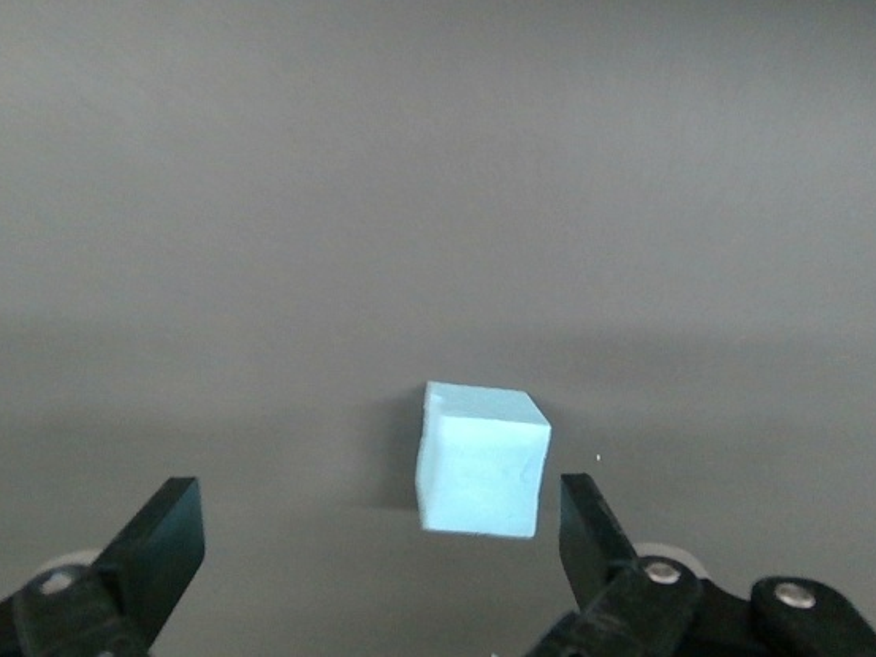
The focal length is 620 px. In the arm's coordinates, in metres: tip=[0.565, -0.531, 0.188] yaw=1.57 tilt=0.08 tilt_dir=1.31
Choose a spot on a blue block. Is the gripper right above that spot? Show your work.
Blue block: pixel (482, 461)
Spot straight below the gripper: (379, 354)
Error right in the picture ≈ 0.049 m
Error up in the picture ≈ -0.041 m
Picture right, in the arm's axes = (cos(yaw), sin(yaw)) = (cos(1.57), sin(1.57)) = (0.001, 1.000)
Picture up, in the arm's axes = (-sin(yaw), cos(yaw)) = (-1.000, 0.001)
Move = error right · picture right + error up · picture up = 0.049 · (0.001, 1.000) + (-0.041) · (-1.000, 0.001) = (0.041, 0.049) m
Target = tip + move = (0.565, -0.531) + (0.041, 0.049) = (0.606, -0.482) m
Length of the move = √(0.041² + 0.049²) = 0.064 m
Lined up (within 0.02 m)? 0.064 ≥ 0.02, so no
